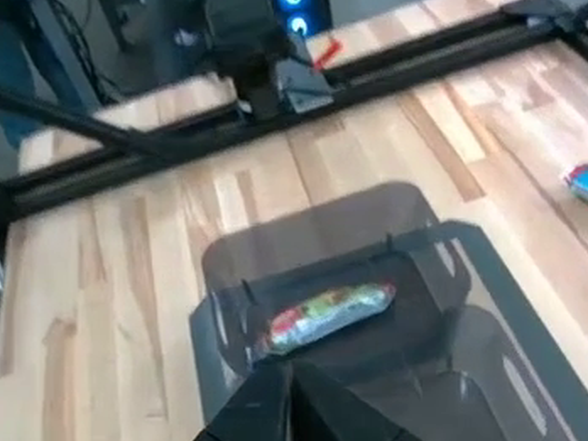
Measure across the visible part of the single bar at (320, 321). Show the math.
Physical size ~ 3.8 cm
Opposite edges: (309, 297), (327, 336)
Apparent size = sqrt((327 - 309)**2 + (336 - 297)**2) = 43 px
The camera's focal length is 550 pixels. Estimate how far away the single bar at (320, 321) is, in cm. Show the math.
Distance from the camera = focal length * physical size / apparent size = 550 * 3.8 / 43 = 48.6 cm
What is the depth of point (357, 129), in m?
0.65
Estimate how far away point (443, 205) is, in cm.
55.3
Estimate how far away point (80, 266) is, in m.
0.64
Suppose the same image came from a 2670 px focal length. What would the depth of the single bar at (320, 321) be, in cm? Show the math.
Distance from the camera = focal length * physical size / apparent size = 2670 * 3.8 / 43 = 236.0 cm
